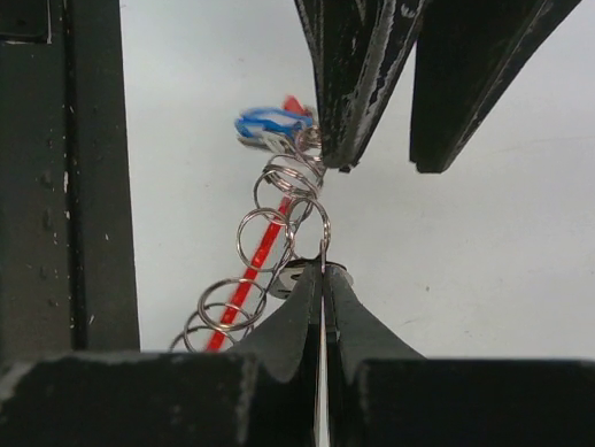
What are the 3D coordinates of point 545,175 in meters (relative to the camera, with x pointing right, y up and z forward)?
(0.281, 0.055, 0.490)

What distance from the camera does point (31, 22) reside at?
1.138 feet

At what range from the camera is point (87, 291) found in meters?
0.334

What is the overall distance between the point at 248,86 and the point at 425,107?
302 millimetres

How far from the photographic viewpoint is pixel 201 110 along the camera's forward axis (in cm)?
38.3

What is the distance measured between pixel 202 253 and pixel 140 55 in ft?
0.562

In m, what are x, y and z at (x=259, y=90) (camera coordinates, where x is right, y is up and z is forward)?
(-0.034, 0.119, 0.402)

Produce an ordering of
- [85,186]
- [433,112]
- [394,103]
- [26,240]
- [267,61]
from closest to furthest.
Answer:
[433,112] → [26,240] → [85,186] → [267,61] → [394,103]

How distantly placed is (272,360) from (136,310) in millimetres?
293

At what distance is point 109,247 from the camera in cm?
34.5

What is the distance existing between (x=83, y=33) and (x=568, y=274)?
525mm

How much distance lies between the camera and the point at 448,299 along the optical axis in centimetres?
42.1

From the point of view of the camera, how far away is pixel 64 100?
35.1 cm

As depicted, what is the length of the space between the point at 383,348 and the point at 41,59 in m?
0.370

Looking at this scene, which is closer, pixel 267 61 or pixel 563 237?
pixel 267 61

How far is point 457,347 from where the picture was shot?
0.414 m

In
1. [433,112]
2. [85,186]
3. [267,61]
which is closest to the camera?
[433,112]

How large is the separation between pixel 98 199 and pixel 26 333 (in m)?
0.105

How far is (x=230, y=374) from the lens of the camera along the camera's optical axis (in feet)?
0.111

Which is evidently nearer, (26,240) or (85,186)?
(26,240)

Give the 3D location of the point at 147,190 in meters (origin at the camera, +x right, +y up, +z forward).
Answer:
(-0.116, 0.026, 0.358)

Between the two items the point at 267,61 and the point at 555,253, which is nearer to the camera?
the point at 267,61

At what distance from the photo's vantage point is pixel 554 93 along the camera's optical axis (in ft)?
1.709
